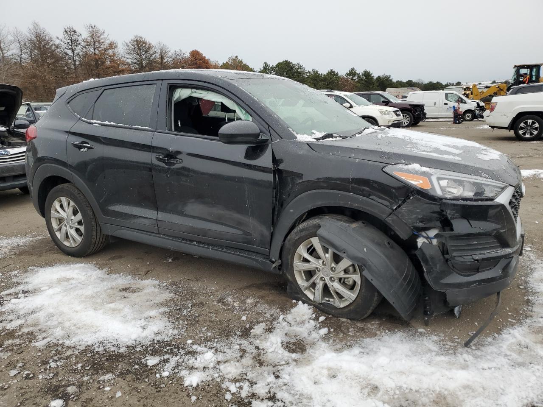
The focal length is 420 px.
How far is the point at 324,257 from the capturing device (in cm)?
284

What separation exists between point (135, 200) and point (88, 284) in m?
0.84

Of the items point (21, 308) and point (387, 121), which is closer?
point (21, 308)

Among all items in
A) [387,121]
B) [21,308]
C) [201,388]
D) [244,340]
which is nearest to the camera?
[201,388]

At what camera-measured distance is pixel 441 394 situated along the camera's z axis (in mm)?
2145

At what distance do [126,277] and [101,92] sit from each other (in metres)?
1.77

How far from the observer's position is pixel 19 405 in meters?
2.20

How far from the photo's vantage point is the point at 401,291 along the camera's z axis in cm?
254

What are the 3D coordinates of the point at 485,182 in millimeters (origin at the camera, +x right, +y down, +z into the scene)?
(1289, -129, 2506)

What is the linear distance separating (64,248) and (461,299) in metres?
3.76

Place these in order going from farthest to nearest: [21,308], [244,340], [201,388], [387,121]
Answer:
[387,121] > [21,308] > [244,340] > [201,388]

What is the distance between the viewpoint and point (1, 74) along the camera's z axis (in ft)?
126

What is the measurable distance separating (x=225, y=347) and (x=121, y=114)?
7.61 feet

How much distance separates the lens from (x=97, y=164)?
378cm

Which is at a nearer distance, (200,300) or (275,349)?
(275,349)

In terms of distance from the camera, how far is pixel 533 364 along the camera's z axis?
2.34 meters

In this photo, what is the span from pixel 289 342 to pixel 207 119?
1.92 m

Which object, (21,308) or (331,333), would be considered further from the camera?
(21,308)

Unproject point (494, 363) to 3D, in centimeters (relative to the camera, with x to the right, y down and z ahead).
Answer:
(127, 91, 236)

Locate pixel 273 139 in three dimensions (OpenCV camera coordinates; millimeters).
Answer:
(14, -460, 2975)

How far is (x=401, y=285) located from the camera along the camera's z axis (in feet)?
8.34

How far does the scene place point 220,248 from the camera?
329 centimetres

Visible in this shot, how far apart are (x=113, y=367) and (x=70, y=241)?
2162 millimetres
